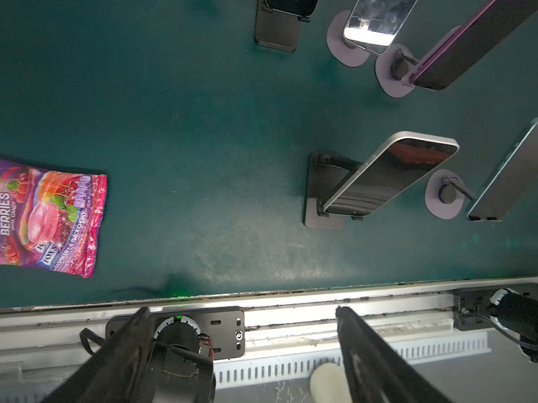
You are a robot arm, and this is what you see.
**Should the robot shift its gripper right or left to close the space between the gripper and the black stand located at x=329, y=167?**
right

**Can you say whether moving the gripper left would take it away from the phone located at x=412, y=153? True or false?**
true

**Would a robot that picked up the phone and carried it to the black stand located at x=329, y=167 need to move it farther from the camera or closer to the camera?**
farther

